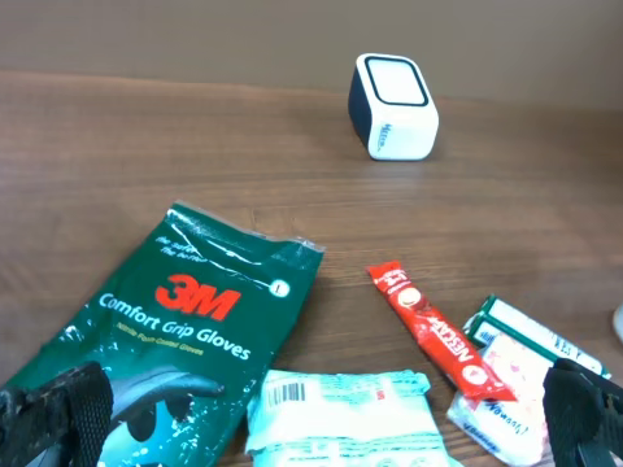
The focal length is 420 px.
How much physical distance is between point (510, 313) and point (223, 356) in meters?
0.218

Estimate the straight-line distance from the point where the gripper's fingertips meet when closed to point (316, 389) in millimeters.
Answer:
168

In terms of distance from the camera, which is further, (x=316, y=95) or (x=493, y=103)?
(x=493, y=103)

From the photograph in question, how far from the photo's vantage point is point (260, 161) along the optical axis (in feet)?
1.550

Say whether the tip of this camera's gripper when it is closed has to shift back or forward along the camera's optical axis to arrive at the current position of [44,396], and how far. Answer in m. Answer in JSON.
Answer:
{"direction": "back", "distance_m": 0.019}

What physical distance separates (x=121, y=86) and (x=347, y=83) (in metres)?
0.316

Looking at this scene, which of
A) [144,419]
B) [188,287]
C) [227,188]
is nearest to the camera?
[144,419]

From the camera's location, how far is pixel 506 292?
0.378 metres

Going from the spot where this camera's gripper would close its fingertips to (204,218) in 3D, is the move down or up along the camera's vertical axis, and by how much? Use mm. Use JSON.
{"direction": "up", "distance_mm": 46}

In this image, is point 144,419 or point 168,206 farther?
point 168,206

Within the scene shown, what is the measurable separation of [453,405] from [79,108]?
0.496 meters

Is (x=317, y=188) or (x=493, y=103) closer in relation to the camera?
(x=317, y=188)

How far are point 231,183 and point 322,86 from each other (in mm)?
284

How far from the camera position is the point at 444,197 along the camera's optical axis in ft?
1.563

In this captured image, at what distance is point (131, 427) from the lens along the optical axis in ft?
0.729

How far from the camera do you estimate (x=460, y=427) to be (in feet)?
0.899

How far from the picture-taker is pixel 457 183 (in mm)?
503

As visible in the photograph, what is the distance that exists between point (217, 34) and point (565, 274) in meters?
0.507

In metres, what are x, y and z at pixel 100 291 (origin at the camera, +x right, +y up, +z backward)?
(-0.145, -0.040, -0.295)

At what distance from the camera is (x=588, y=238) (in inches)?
18.24

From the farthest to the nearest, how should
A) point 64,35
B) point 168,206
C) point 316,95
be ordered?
point 316,95 → point 64,35 → point 168,206

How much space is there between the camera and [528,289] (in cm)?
38.4

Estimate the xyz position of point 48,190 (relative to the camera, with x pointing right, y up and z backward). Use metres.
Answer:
(-0.236, 0.039, -0.386)

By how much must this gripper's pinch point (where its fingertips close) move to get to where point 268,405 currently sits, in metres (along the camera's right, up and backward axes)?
(-0.028, -0.066, -0.151)

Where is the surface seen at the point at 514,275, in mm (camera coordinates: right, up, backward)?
(196, -41, -396)

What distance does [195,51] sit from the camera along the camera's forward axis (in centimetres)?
56.6

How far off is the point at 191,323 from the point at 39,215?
185mm
